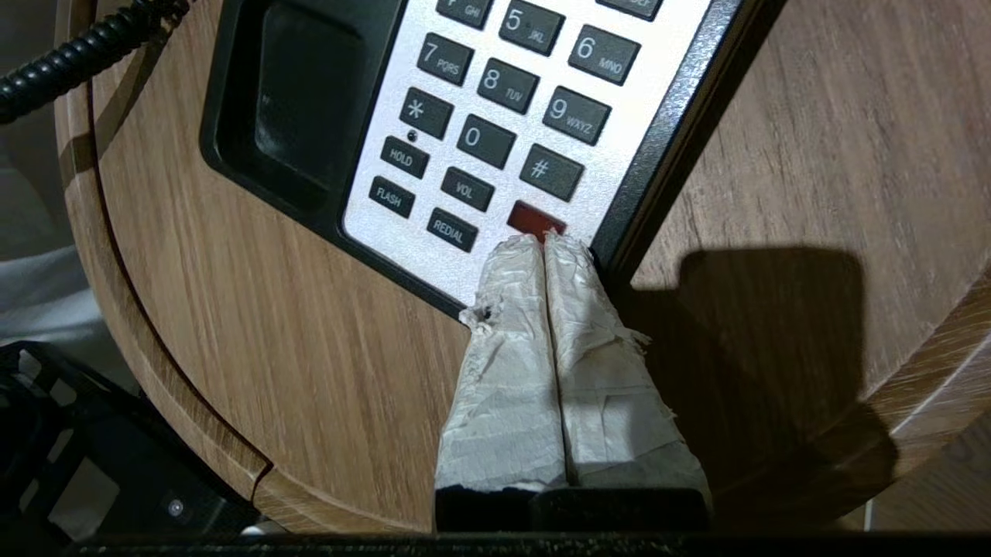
<question>Measure the width of the keys from the image. In centimetres, please.</question>
<answer>About 1.0 centimeters.</answer>
<question>Checking: how far is the keys from my camera right now in centimetres?</question>
<answer>About 13.3 centimeters.</answer>
<question>How big is the keys along its longest side in centimetres?</question>
<answer>About 1.5 centimeters.</answer>
